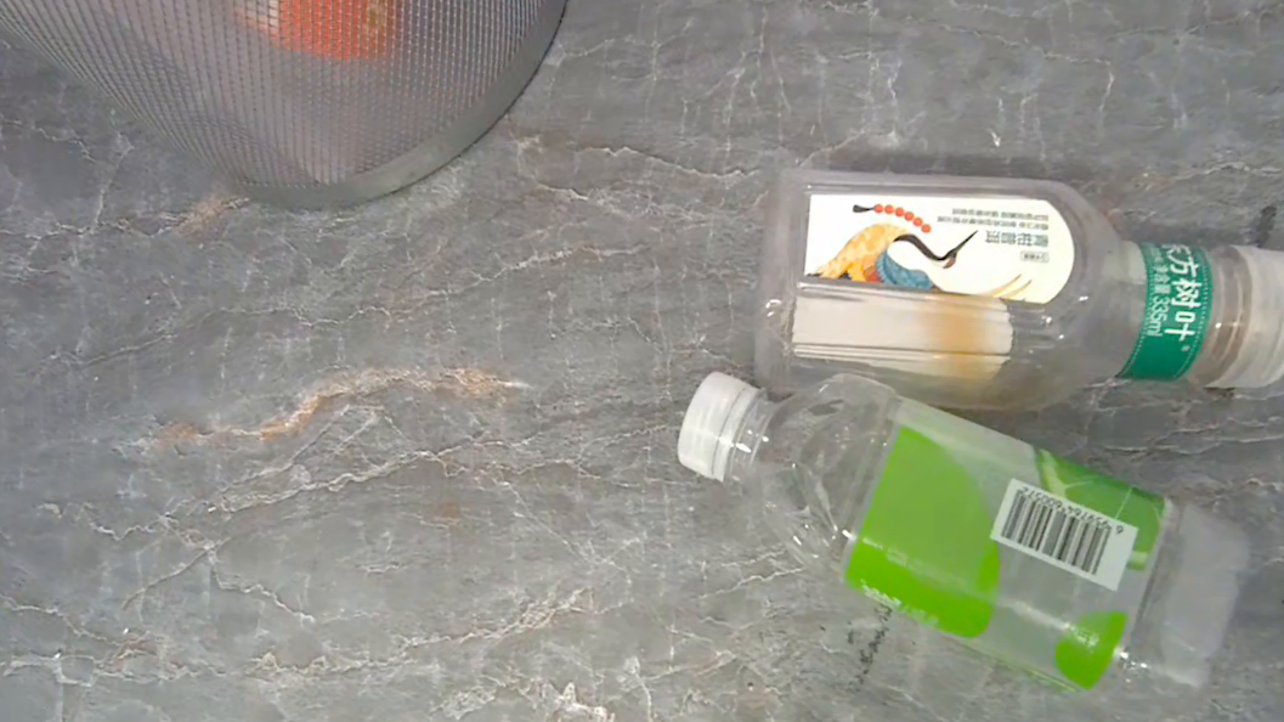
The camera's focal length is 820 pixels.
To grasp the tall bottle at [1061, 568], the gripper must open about 5.4 centimeters.
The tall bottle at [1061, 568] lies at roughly 22.0 centimeters from the camera.
